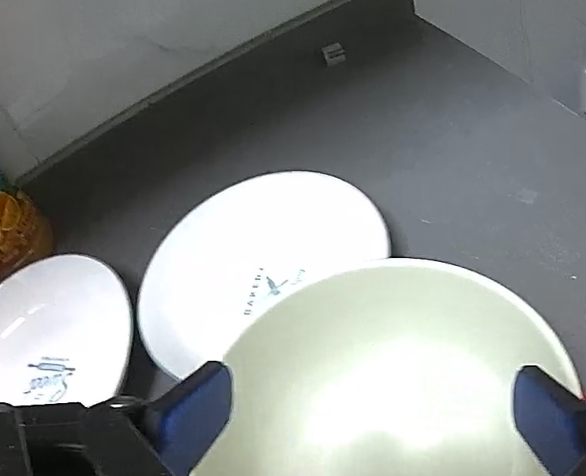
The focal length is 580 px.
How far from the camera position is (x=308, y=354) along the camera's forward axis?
0.871 feet

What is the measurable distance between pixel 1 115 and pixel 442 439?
1.556 ft

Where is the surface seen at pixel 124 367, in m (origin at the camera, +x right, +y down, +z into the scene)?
(-0.114, 0.085, 0.372)

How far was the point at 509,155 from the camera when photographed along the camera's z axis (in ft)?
1.331

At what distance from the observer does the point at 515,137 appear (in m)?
0.414

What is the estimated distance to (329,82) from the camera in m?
0.542

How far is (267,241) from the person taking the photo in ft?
1.388

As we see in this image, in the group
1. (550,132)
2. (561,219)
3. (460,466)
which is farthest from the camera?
(550,132)

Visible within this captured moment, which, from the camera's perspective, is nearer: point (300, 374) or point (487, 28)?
point (300, 374)

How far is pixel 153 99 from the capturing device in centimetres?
54.3

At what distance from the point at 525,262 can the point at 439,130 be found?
148mm

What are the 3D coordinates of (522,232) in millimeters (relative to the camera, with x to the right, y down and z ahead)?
(148, -3, 359)

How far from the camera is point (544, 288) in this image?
32.7cm

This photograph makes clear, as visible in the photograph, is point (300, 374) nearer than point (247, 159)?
Yes

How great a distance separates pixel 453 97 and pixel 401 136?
0.062 m

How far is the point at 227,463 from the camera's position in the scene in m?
0.217

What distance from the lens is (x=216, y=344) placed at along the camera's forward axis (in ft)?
1.262

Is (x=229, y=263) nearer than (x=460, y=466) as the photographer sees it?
No

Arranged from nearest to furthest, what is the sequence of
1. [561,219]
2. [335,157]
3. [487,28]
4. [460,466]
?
[460,466]
[561,219]
[335,157]
[487,28]

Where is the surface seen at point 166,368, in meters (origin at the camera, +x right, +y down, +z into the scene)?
(-0.082, 0.082, 0.361)

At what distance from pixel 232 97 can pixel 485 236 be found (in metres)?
0.304

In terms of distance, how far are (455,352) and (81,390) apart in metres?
0.283

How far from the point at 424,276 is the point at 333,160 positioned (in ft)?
0.781
